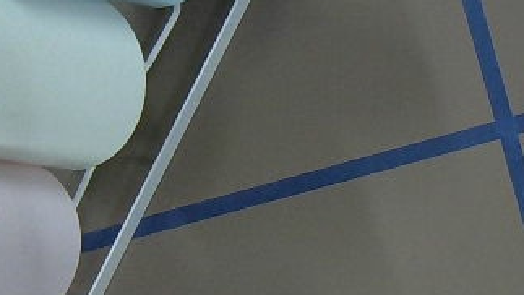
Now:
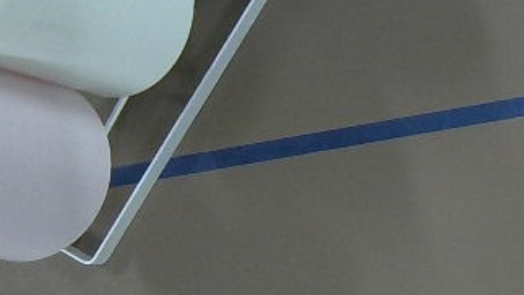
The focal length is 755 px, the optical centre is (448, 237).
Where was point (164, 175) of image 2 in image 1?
[137, 235]
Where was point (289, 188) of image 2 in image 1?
[257, 236]
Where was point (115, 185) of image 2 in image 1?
[91, 249]
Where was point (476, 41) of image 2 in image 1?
[421, 79]
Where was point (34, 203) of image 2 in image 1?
[10, 278]
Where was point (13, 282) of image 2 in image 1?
out of view
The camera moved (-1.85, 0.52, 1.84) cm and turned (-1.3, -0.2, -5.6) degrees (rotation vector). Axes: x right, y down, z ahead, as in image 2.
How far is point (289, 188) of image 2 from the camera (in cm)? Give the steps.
In image 1: (257, 236)
Lens distortion: small
With the camera's turn undone = (257, 236) rotated by (1.3, 0.2, 5.6) degrees = (262, 200)
Parallax in x = 262 - 289 = -27 px
Pixels from centre = 262 - 448 = -186 px
Depth = (focal length * move right - pixels from centre * move ahead) / parallax = (755 * (-1.85) - (-186) * 1.84) / (-27) = (-1396.75 - (-342.24)) / (-27) = -1054.51 / (-27) = 39.1 cm
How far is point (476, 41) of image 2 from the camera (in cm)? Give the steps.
In image 1: (421, 79)
Lens distortion: small
With the camera's turn undone = (421, 79) rotated by (1.3, 0.2, 5.6) degrees = (440, 59)
Parallax in x = 440 - 476 = -36 px
Pixels from centre = 440 - 448 = -8 px
Depth = (focal length * move right - pixels from centre * move ahead) / parallax = (755 * (-1.85) - (-8) * 1.84) / (-36) = (-1396.75 - (-14.72)) / (-36) = -1382.03 / (-36) = 38.4 cm
